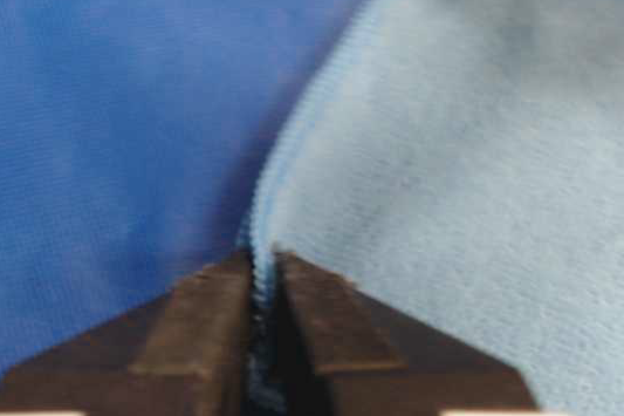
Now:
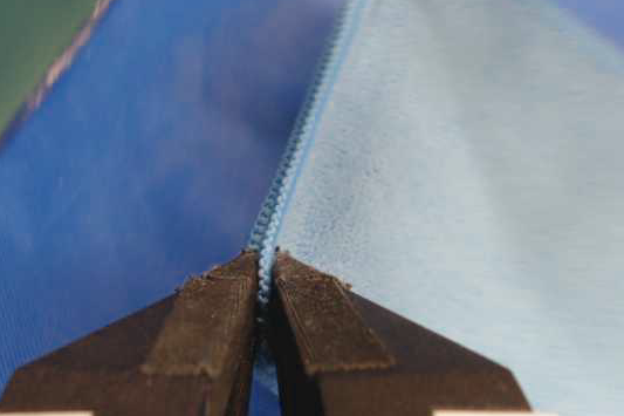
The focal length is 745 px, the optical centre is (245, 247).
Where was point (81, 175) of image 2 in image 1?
out of view
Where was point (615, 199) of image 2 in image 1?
out of view
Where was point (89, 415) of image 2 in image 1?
on the gripper
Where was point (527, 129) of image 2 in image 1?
out of view
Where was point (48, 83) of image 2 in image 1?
out of view
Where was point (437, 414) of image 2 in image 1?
on the gripper
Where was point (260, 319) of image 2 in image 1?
on the gripper
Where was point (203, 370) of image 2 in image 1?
on the gripper
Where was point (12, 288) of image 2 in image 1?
out of view
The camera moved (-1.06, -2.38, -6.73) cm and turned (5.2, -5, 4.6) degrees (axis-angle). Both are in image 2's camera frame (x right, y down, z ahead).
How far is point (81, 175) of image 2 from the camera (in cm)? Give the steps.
Same point in image 1: out of view, so can't triangulate
Depth ~ 27.0 cm
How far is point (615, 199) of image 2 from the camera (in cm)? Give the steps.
Same point in image 1: out of view, so can't triangulate
Depth ~ 23.8 cm
